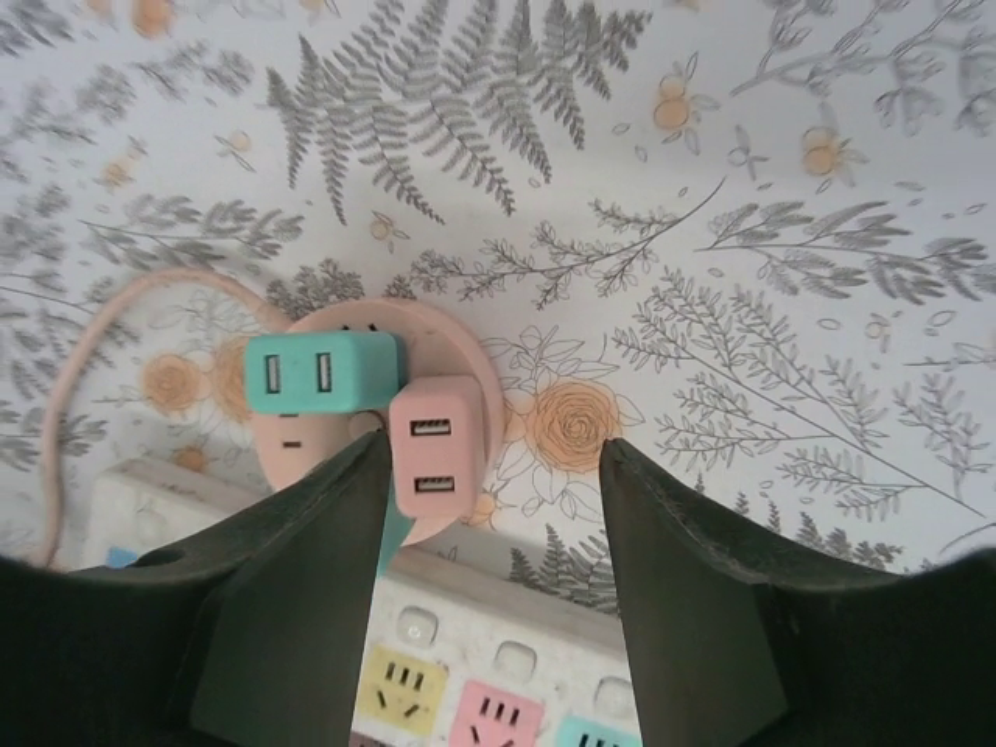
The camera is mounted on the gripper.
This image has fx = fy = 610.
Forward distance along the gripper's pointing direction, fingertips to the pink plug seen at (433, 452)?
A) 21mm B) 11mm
A
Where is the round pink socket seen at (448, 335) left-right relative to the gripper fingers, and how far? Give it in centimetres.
Left 1.9cm
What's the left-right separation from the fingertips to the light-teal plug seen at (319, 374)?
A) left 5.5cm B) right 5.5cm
A
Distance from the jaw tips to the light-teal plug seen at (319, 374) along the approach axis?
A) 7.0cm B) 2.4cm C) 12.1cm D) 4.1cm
D
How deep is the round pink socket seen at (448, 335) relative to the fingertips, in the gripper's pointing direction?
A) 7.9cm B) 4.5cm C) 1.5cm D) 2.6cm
A
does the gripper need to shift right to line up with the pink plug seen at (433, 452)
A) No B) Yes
A
